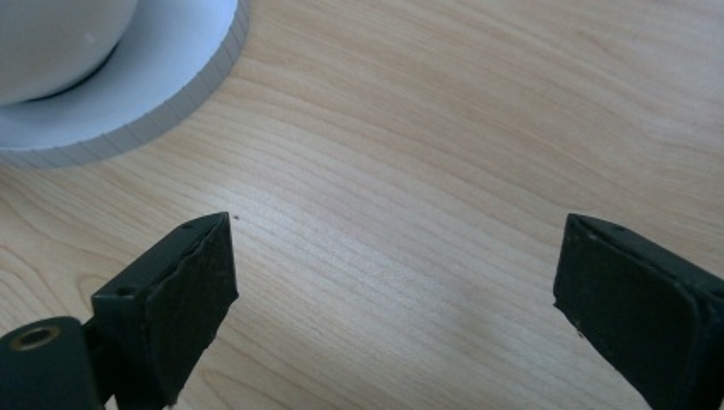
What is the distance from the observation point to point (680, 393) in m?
0.061

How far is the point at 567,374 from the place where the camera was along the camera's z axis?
13.1 cm

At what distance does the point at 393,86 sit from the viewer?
7.14 inches

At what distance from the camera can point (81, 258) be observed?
15.4cm

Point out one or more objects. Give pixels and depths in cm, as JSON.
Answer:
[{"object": "counter", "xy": [427, 171], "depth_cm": 16.3}]

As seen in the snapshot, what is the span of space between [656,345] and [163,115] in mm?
189

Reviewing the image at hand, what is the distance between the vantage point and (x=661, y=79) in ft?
0.582

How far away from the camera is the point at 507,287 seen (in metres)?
0.143

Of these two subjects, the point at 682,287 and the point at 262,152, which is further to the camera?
the point at 262,152

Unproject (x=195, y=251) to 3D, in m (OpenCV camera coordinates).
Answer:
(-0.033, 0.010, 0.075)

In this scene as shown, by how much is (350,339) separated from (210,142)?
109 millimetres

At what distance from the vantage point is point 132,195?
164 mm

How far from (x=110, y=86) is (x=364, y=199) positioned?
13.1 cm

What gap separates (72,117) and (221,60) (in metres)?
0.071

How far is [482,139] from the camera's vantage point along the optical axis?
16.8 centimetres

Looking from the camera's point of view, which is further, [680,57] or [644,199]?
[680,57]

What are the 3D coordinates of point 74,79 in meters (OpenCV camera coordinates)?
(-0.124, -0.054, 0.159)
